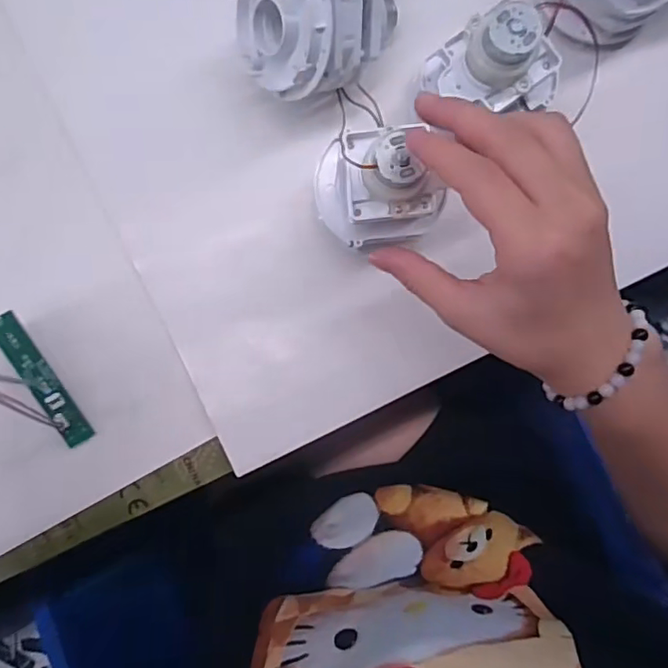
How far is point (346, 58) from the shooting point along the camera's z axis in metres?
0.290

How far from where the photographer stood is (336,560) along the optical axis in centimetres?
38.8

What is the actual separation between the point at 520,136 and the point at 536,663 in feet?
0.730

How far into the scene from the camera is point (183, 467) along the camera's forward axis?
1.076ft

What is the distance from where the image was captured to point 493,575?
341 mm

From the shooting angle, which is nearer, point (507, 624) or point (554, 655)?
point (554, 655)

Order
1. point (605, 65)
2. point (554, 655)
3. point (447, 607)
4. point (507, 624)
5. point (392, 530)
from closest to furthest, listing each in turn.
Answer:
point (554, 655) → point (507, 624) → point (447, 607) → point (605, 65) → point (392, 530)

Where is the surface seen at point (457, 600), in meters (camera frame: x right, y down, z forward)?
(0.068, 0.149, 0.316)

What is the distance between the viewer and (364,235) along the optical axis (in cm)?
30.2

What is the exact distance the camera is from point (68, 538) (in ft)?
1.071

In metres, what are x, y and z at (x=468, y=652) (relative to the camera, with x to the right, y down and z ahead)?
(0.062, 0.149, 0.264)

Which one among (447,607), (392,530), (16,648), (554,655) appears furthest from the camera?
(16,648)

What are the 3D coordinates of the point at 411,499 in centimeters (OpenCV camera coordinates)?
(5.6, 12.4, 42.0)

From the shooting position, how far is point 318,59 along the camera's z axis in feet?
0.908

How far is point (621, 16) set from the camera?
1.037ft

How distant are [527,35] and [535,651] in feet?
0.901

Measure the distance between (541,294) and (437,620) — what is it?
0.183 metres

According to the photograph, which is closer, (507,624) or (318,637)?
(507,624)

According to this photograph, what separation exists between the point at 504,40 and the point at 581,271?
0.114 metres

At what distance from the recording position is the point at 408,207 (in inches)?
10.93

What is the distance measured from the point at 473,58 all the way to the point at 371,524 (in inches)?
12.08

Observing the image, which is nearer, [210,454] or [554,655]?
[554,655]

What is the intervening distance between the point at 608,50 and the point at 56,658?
643 millimetres
